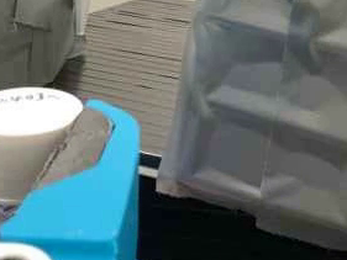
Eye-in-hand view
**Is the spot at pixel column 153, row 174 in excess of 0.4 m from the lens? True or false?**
False

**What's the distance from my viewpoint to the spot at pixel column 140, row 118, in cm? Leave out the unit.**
32

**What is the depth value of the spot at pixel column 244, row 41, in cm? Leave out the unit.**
21

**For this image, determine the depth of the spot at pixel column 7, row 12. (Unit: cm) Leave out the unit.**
29

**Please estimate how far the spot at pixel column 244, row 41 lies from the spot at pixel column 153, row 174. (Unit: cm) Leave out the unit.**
10

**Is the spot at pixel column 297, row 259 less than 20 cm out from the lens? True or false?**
False

